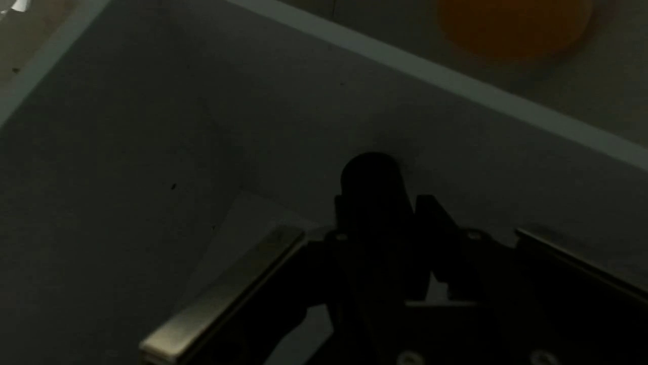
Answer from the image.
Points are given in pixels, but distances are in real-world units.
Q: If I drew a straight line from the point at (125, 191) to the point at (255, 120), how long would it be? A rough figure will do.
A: 8 centimetres
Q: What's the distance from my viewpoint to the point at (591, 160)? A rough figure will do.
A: 14 centimetres
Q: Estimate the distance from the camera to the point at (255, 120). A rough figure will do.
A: 23 centimetres
